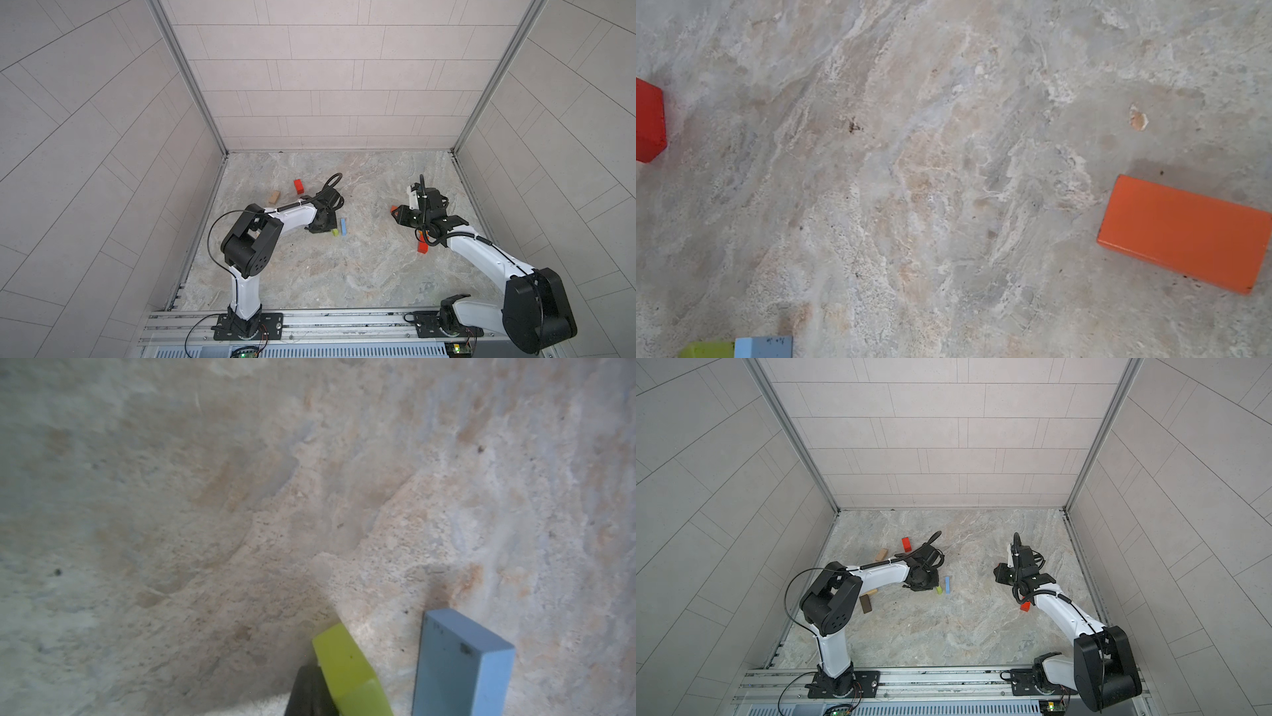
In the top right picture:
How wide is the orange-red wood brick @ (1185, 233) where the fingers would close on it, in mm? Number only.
30
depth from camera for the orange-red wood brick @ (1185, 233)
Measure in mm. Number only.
168
